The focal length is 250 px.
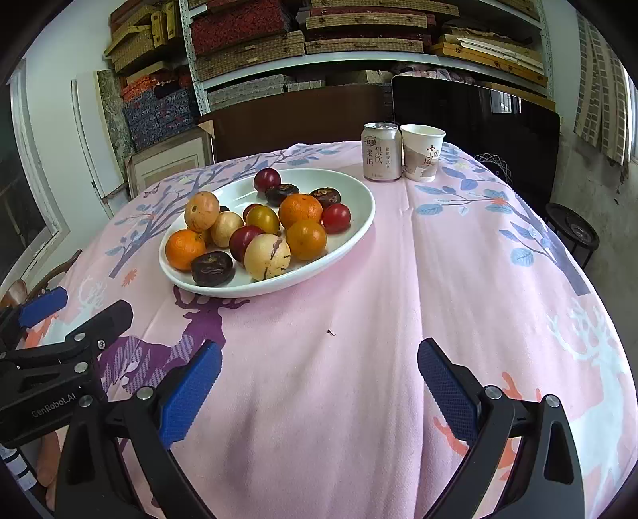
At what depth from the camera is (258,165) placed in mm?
482

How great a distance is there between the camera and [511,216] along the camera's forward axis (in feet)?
0.780

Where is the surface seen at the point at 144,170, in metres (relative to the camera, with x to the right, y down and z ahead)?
(-1.016, -0.591, 1.061)

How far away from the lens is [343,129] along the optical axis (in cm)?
98.3

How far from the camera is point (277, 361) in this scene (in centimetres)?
17.0

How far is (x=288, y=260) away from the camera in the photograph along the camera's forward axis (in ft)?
0.677

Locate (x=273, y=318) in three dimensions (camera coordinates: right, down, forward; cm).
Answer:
(-3.9, 3.8, 19.9)

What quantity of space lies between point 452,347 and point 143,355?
26.8cm

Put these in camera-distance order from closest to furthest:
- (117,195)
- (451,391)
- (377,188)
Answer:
(451,391) < (377,188) < (117,195)

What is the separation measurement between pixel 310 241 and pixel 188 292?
0.140 metres

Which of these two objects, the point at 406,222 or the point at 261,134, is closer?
the point at 406,222

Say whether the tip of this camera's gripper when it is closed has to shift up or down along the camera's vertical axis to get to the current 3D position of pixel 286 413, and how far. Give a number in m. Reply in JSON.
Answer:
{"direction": "down", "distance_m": 0.056}

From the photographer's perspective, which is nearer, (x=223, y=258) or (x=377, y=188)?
(x=223, y=258)

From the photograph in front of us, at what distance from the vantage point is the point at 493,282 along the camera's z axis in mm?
181

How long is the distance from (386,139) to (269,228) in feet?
0.729

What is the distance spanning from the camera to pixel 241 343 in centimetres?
18.5

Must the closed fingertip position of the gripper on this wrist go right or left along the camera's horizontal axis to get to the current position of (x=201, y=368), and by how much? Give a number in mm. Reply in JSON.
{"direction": "left", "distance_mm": 51}

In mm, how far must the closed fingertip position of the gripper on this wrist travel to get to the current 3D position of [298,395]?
53

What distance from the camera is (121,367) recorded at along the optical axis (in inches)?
6.68

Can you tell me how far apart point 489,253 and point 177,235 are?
32.1 cm

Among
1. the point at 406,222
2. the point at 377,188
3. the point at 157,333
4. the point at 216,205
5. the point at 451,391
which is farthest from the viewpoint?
the point at 377,188

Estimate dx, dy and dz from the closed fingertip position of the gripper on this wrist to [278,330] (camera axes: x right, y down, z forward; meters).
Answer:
(-0.034, 0.010, 0.061)

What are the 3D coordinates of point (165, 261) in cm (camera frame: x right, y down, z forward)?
(-16.5, -1.2, 22.4)

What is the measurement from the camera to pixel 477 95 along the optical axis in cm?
68.9

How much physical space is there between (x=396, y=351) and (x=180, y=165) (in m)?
1.344

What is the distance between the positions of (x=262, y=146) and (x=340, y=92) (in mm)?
454

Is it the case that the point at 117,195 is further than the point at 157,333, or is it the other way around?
the point at 117,195
